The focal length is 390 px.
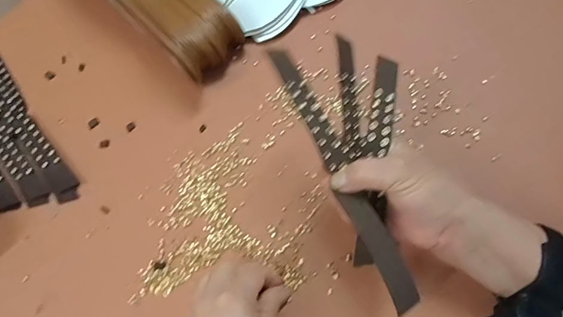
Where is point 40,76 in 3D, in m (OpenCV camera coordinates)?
(-0.261, -0.091, 0.469)

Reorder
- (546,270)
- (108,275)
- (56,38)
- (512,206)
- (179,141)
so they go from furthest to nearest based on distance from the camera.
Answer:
1. (56,38)
2. (179,141)
3. (108,275)
4. (512,206)
5. (546,270)

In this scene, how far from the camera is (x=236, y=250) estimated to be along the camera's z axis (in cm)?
37.7

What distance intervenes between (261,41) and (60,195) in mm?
260

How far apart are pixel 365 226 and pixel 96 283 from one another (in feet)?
0.85

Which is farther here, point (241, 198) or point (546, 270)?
point (241, 198)

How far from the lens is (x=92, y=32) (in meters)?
0.48

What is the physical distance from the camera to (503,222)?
272mm

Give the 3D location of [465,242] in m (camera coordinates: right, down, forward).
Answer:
(0.134, 0.061, 0.269)

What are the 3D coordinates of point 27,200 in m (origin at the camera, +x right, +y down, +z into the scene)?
(-0.244, 0.041, 0.420)

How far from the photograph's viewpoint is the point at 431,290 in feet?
1.09

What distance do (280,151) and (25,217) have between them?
0.26 metres

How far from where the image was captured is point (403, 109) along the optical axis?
0.40 meters

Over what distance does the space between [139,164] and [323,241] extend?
7.98 inches

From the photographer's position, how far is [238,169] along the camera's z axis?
0.41m

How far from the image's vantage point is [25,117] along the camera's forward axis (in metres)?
0.45

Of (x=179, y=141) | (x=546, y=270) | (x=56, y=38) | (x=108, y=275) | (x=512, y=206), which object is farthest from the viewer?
(x=56, y=38)

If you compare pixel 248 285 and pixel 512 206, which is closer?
pixel 248 285

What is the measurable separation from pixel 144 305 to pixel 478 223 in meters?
0.30

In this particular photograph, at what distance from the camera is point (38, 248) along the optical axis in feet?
1.33

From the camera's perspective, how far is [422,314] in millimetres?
333

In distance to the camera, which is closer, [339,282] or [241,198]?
[339,282]

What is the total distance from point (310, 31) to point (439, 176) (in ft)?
0.81
